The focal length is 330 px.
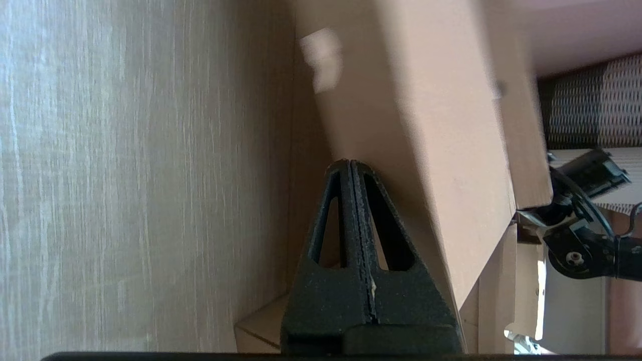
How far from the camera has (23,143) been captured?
0.136m

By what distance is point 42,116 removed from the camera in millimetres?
141

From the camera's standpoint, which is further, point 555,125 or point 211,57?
point 555,125

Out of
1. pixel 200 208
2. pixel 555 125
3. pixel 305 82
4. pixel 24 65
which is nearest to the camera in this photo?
pixel 24 65

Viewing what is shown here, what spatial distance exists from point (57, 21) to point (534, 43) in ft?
3.565

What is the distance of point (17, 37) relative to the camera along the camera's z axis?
13.5cm

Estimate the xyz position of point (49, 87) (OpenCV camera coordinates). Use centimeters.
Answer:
(-11.9, -4.2, 14.3)

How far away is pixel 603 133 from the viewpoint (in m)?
0.916

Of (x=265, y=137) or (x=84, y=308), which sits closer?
(x=84, y=308)

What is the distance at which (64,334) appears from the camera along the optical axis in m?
0.147

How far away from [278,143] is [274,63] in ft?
0.199

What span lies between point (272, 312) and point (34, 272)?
0.140 metres

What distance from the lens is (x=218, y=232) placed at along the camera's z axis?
0.211 meters

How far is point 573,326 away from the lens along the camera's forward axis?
110.4cm

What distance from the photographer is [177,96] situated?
0.189m

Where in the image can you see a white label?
(323,58)

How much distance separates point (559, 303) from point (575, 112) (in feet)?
2.146

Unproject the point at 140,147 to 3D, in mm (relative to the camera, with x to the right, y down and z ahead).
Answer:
(-96, -19, 173)
